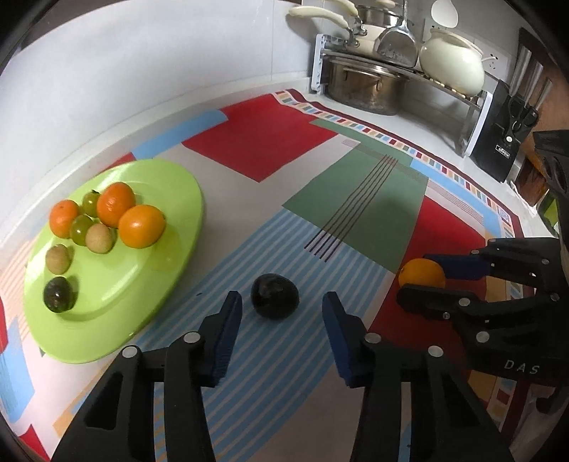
Question: Between the dark fruit at x=275, y=299 and the orange at x=141, y=225, which has the smaller pixel column number, counting from the image's left edge: the orange at x=141, y=225 or the dark fruit at x=275, y=299?
[A] the dark fruit
[B] the orange
Answer: [B] the orange

Question: Which is horizontally closer to the image's right edge, the orange at x=141, y=225 or the dark fruit at x=275, y=299?
[A] the orange
[B] the dark fruit
Answer: [B] the dark fruit

Question: Once the photo is flipped left to right, which side of the frame holds the lime green plate at x=125, y=284, left or right?
[A] left
[B] right
Answer: [B] right

